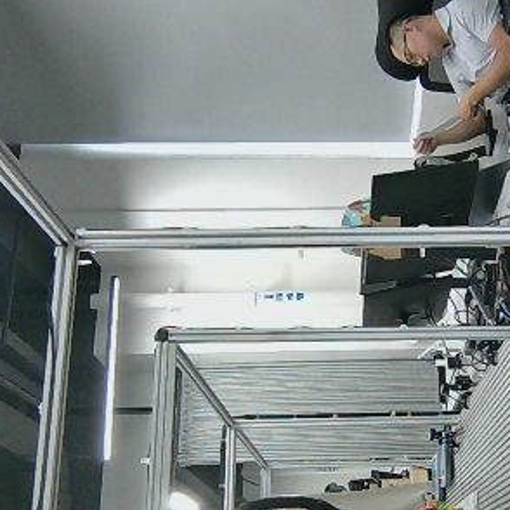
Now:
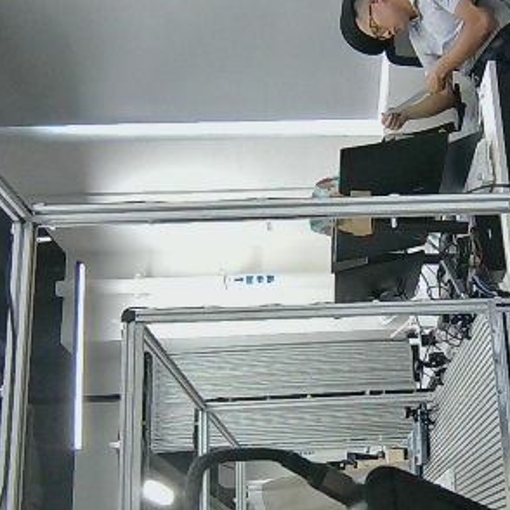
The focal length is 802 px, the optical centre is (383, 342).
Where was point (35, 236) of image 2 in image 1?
[77, 259]
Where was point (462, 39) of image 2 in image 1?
[494, 67]
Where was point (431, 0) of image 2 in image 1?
[464, 29]
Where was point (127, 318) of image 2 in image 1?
[161, 337]
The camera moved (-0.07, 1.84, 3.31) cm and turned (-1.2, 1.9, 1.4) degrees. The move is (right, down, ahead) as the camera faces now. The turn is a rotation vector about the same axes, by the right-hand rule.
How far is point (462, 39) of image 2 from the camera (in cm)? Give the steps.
Match in image 1: (494, 67)
Lens distortion: small
Corrected for the turn = (494, 67) rotated by (1.2, -1.9, -1.4) degrees = (461, 47)
Shift in y = 47 - 39 = 8 px, too small to triangulate
Estimated depth ≈ 294.6 cm
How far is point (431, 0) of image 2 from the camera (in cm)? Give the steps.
Match in image 1: (464, 29)
Lens distortion: small
Corrected for the turn = (464, 29) rotated by (1.2, -1.9, -1.4) degrees = (430, 9)
Shift in y = 9 - 0 = 9 px, too small to triangulate
Estimated depth ≈ 298.8 cm
